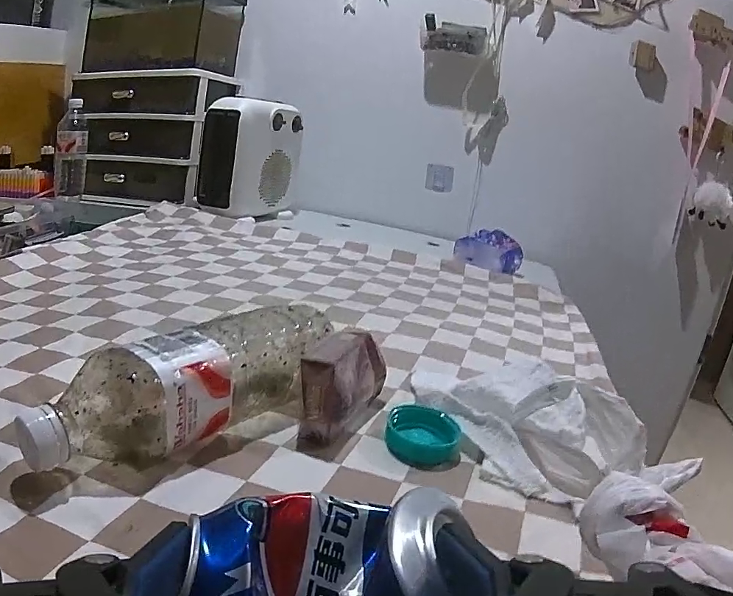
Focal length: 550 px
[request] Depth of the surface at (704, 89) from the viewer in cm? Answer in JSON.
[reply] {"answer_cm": 94.9}
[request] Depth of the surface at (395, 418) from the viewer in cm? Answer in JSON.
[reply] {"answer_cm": 36.6}
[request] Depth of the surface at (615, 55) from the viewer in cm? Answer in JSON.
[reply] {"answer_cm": 99.1}
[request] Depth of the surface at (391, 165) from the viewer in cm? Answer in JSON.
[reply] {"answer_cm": 117.5}
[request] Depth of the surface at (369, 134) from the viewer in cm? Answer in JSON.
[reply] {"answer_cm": 116.8}
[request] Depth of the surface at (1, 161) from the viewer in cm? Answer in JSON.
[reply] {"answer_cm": 111.7}
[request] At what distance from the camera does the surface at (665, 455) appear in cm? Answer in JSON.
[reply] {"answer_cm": 200.0}
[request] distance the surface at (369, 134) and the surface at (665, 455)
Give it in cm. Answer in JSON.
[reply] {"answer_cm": 178.9}
